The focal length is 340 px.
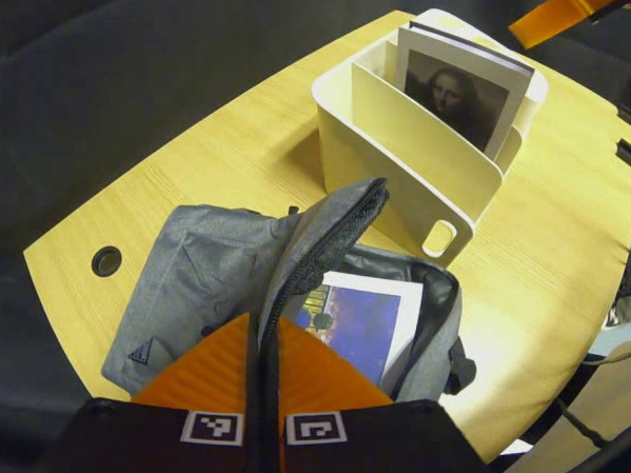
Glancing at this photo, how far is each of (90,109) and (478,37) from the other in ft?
2.201

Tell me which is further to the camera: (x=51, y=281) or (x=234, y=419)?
(x=51, y=281)

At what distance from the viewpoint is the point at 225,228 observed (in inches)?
16.81

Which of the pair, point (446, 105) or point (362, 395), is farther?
point (446, 105)

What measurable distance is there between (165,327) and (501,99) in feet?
1.586

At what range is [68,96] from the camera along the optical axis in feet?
0.978

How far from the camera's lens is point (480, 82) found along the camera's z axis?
0.314m

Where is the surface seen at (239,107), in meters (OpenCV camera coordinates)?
(-0.137, -0.271, 0.572)

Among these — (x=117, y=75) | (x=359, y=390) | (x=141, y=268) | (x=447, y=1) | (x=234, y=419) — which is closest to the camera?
(x=234, y=419)

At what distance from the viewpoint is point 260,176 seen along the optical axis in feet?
1.653

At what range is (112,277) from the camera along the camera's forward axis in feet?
1.361

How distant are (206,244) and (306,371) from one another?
334 mm

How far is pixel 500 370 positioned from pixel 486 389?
34 mm

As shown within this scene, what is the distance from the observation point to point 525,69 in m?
0.278

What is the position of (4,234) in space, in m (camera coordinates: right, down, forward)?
(-0.465, 0.021, 0.353)

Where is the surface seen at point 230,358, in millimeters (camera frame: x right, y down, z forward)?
(-28, 51, 111)

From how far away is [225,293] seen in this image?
380 millimetres

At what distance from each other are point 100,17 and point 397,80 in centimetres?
38.8

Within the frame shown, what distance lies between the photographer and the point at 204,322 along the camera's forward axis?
14.21 inches

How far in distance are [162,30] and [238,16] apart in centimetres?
14.6

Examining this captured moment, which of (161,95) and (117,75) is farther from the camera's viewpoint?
(161,95)

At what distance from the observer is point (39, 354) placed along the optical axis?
0.401 m

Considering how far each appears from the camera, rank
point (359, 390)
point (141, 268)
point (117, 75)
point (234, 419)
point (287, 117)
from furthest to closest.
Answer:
1. point (287, 117)
2. point (141, 268)
3. point (117, 75)
4. point (359, 390)
5. point (234, 419)
